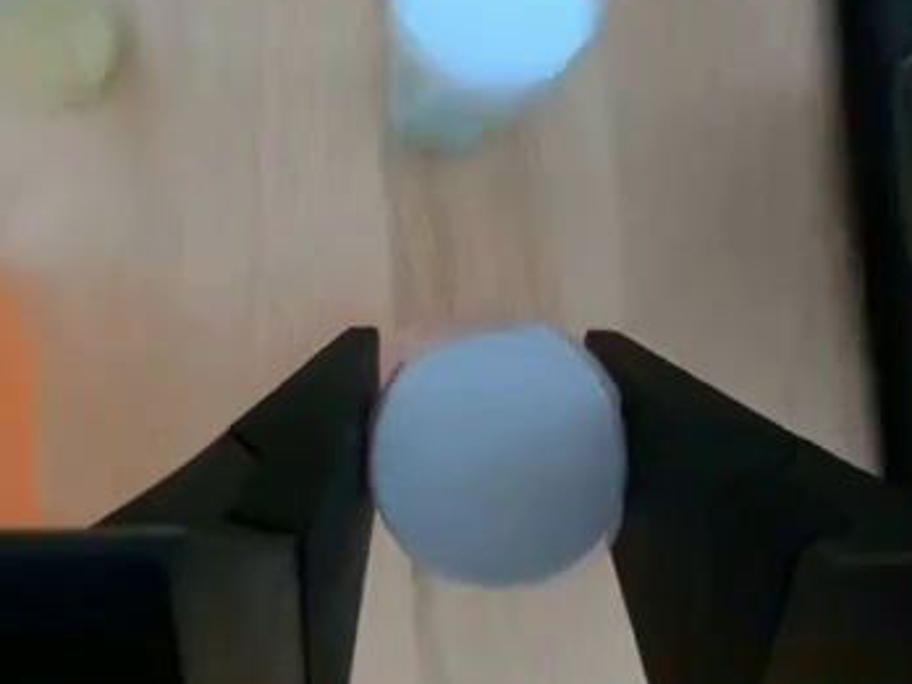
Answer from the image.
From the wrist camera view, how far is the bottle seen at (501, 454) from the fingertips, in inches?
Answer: 1.0 inches
